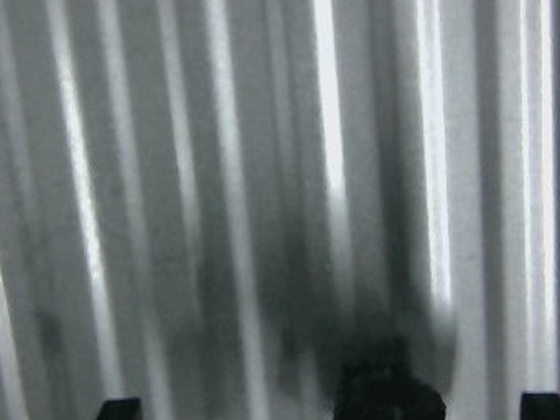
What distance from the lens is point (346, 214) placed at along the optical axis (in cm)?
15.0

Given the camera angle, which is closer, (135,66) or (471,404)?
(135,66)

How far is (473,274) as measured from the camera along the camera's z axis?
0.510ft

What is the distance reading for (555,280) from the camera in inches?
6.18

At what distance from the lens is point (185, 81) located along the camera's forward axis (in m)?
0.141

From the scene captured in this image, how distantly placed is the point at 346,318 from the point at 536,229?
0.138 feet

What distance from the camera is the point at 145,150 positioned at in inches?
5.68

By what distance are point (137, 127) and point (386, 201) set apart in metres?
0.050

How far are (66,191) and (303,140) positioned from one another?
0.152 ft

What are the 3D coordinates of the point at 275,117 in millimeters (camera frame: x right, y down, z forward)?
(-1, -18, 144)

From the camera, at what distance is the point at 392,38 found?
0.141m

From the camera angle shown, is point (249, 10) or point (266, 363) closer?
point (249, 10)

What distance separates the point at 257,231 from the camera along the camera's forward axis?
5.91 inches

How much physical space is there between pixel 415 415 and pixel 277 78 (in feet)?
0.228

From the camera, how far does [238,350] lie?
6.19 inches

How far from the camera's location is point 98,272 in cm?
15.1

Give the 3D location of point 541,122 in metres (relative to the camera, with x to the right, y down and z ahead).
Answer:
(0.051, -0.017, 0.147)

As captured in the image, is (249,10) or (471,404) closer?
(249,10)

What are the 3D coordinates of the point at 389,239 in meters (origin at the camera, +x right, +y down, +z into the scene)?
(0.022, 0.006, 0.152)

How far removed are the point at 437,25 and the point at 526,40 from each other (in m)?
0.018
